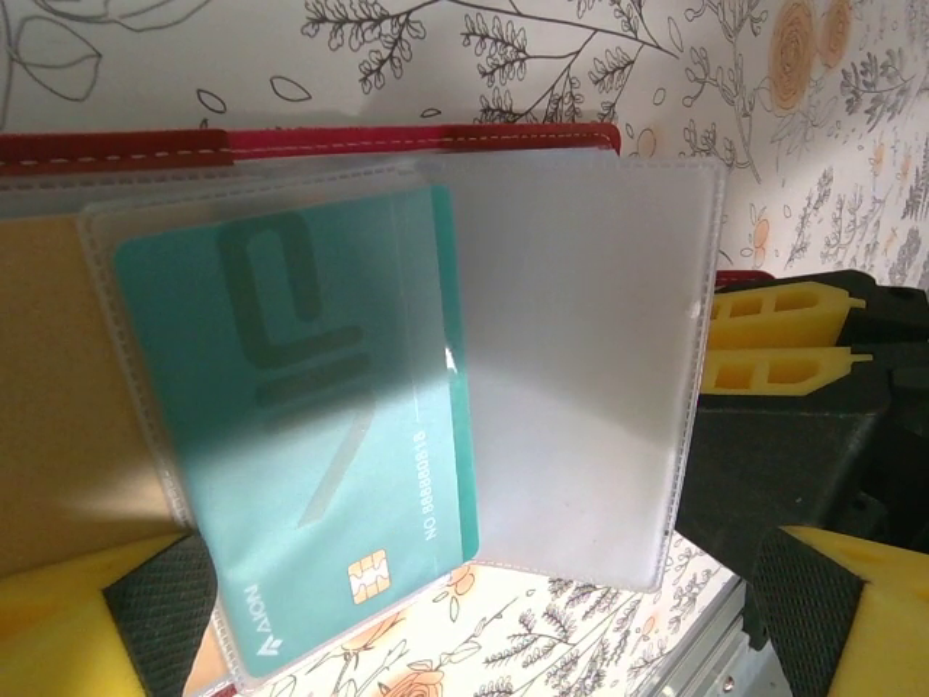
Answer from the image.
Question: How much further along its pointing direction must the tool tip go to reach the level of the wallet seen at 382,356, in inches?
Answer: 0.6 inches

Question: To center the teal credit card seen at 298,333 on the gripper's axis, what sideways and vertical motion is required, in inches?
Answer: 1.1 inches to the left; 1.4 inches up

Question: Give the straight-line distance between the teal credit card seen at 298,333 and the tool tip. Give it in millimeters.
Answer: 47 millimeters

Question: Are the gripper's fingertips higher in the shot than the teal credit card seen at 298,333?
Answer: no

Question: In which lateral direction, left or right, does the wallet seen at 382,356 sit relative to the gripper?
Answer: left

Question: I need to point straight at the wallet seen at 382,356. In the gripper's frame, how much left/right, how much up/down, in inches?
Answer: 0.6 inches to the left; 1.2 inches up

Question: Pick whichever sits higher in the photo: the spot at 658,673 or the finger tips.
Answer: the finger tips

